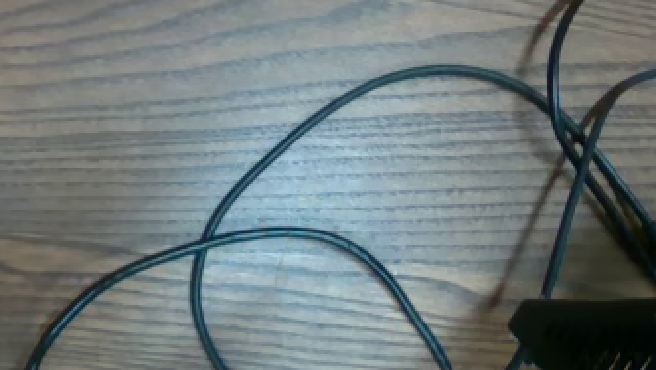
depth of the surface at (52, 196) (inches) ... 10.1
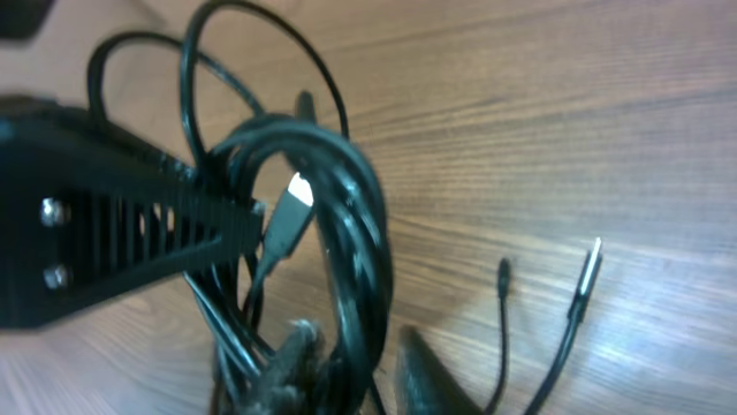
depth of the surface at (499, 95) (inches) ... 13.0
